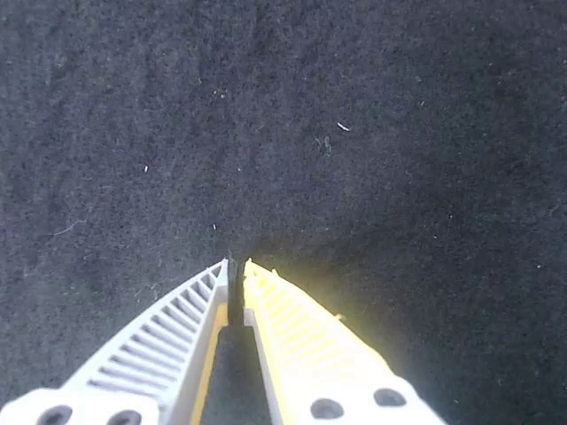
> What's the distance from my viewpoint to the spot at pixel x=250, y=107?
0.136 m.
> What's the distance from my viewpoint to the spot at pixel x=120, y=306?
0.133 m.
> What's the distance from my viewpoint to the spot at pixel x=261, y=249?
0.133 m.
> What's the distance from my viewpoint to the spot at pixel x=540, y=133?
0.132 m.
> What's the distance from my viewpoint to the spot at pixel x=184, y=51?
0.138 m.
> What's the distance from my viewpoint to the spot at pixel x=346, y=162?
0.134 m.
